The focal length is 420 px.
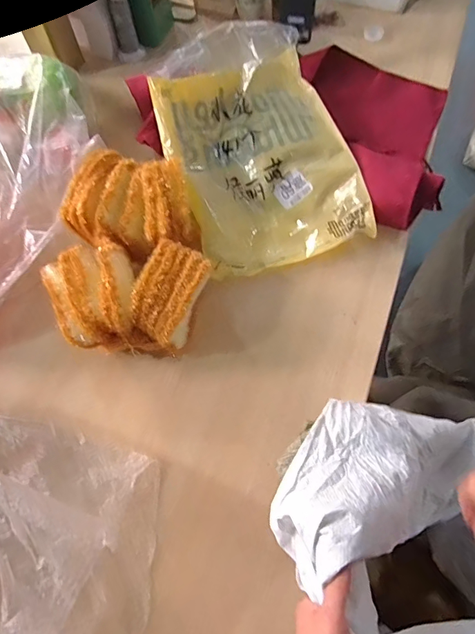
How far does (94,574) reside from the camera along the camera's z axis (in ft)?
1.725

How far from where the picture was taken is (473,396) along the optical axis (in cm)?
114.5

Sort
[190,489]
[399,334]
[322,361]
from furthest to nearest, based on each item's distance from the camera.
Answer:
[399,334], [322,361], [190,489]

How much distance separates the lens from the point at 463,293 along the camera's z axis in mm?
1069

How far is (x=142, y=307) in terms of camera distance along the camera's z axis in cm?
56.9

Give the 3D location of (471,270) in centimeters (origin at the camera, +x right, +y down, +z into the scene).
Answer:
(59.0, -11.7, 105.4)

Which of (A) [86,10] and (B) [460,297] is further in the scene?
(B) [460,297]

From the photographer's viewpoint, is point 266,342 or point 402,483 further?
point 266,342

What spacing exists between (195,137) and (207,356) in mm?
392

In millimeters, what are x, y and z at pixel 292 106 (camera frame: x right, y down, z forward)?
(101, -388, 774)

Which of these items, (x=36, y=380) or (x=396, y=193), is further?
(x=396, y=193)

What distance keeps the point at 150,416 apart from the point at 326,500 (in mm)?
287

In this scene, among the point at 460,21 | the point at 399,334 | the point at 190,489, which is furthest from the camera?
the point at 399,334

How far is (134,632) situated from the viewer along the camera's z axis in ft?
1.715

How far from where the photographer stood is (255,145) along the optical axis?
2.455 ft

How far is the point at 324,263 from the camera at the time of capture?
27.19 inches

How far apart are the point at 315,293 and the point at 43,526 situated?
0.483 metres

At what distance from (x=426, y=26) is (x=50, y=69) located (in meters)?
0.793

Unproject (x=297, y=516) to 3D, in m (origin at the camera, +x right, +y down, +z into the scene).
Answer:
(0.063, 0.209, 0.439)

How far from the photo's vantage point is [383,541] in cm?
44.9

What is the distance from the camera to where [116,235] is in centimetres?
62.7

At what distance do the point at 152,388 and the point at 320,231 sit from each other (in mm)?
378
